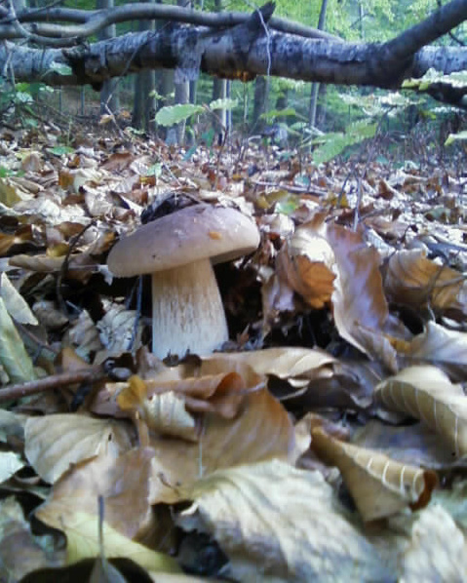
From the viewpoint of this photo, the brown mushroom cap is 35.5 centimeters away.
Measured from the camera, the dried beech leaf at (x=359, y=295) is 36.6 centimeters away.
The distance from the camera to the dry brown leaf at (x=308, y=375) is 31.6 centimeters.
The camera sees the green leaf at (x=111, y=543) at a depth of 23.6 centimeters.
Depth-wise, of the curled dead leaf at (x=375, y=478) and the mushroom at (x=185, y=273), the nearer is the curled dead leaf.
